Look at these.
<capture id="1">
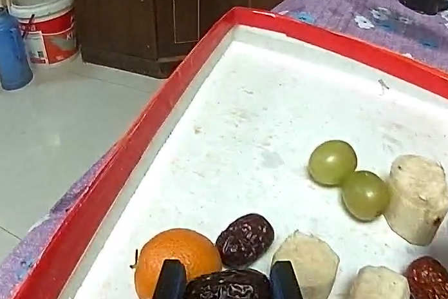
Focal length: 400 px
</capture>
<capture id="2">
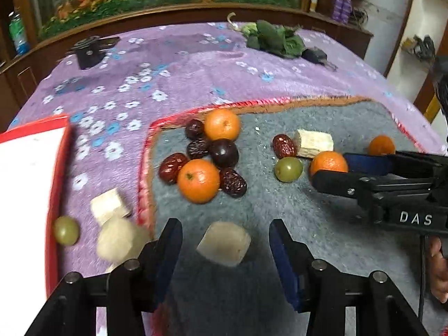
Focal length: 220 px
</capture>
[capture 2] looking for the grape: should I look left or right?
left
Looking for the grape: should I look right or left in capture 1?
right
